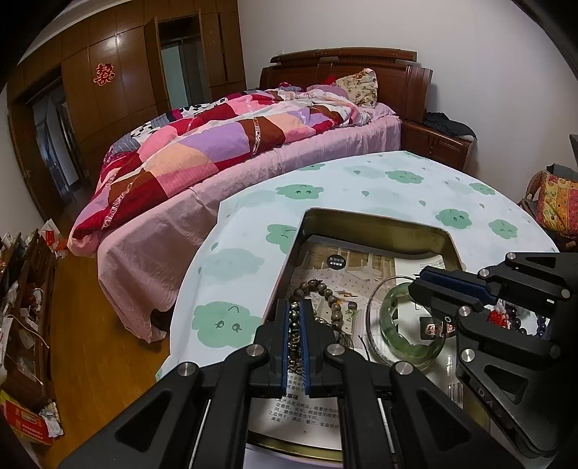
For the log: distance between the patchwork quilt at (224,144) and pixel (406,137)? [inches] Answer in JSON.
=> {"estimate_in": 52.8}
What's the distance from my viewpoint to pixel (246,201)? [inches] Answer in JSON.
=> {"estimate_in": 12.4}
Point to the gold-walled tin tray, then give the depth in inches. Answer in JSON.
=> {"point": [375, 222], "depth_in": 8.2}
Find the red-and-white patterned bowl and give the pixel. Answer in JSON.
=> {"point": null}
